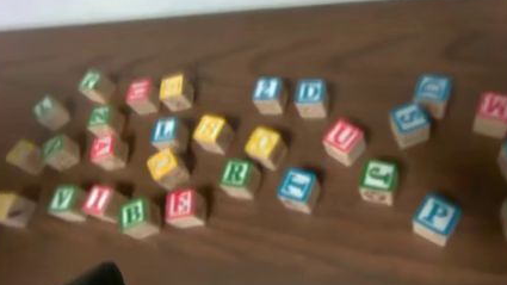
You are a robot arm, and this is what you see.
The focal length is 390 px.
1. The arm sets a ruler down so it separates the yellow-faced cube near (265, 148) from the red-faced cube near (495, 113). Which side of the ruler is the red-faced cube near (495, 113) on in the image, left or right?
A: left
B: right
B
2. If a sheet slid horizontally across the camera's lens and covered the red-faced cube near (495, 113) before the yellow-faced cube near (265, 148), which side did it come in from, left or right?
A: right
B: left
A
